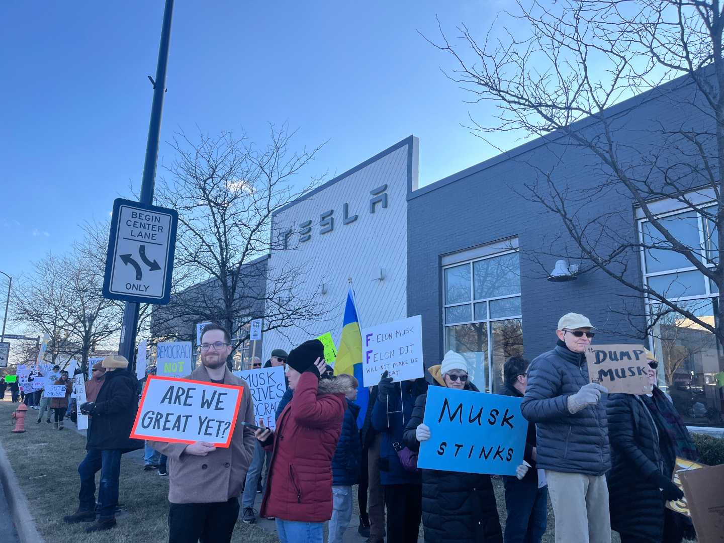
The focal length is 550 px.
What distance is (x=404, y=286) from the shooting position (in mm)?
14258

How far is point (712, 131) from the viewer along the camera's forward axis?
8578 mm

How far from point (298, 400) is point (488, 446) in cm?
165

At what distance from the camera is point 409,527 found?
4.74 metres

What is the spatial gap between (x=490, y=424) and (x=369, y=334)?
6.65ft

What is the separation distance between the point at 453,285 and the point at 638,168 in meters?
4.95

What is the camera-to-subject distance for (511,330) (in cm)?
1162

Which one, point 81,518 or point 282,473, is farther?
point 81,518

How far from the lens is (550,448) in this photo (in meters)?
3.78

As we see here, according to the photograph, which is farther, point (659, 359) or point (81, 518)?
point (659, 359)

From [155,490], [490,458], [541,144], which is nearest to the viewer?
[490,458]

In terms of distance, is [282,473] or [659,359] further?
[659,359]

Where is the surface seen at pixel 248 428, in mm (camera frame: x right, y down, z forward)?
(-818, 1125, 3932)

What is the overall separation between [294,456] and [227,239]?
7994 millimetres

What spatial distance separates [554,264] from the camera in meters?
10.7

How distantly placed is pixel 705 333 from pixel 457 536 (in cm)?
695

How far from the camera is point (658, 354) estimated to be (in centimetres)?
925

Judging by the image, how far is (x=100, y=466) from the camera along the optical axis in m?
6.39

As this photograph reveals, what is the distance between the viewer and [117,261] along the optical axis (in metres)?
5.79

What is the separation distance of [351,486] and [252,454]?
162 cm

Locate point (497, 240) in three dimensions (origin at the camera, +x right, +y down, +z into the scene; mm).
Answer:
(2929, -668, 11836)

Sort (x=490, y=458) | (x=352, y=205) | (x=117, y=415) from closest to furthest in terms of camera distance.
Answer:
(x=490, y=458), (x=117, y=415), (x=352, y=205)

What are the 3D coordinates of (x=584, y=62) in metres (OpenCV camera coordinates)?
(1.98, -1.85, 4.86)
